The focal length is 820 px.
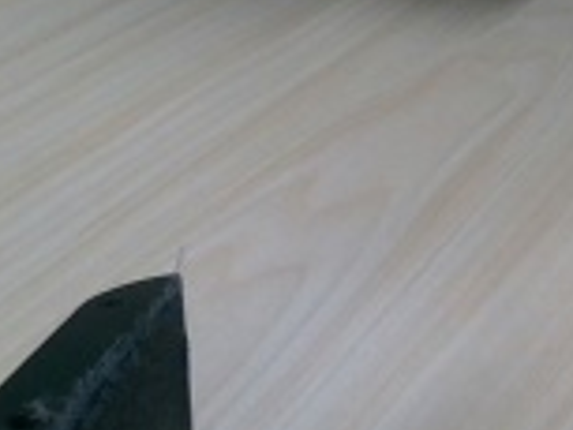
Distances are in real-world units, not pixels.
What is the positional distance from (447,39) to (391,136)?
0.062m

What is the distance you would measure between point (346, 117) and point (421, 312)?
85 mm

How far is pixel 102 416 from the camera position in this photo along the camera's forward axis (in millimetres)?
76

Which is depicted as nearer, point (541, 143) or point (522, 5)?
point (541, 143)

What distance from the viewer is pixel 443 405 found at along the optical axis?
22.0 cm

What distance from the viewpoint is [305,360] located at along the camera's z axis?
229 mm

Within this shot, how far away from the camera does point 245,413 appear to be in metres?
0.218

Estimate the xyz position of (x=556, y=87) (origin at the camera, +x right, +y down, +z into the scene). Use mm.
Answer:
(104, -49, 308)

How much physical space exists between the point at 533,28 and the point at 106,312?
283 mm

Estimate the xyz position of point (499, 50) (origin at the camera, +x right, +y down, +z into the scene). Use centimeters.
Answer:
(8.5, -6.5, 32.1)

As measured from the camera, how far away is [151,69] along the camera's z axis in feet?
1.001

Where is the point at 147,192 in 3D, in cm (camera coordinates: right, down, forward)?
(-4.3, -0.7, 26.7)

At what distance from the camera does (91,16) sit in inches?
12.71

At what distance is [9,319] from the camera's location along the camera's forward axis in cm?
23.6

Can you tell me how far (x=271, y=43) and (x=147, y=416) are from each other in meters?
0.247

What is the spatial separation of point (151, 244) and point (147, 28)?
10.3 centimetres

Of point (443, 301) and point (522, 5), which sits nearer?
point (443, 301)

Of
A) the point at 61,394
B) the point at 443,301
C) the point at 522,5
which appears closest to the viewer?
the point at 61,394

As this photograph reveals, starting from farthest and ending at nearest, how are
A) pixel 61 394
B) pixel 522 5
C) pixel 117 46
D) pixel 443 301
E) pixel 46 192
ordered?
pixel 522 5
pixel 117 46
pixel 46 192
pixel 443 301
pixel 61 394

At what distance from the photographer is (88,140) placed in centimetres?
28.1

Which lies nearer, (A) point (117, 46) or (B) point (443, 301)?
(B) point (443, 301)

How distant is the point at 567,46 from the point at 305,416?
0.196 m

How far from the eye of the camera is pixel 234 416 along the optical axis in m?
0.218
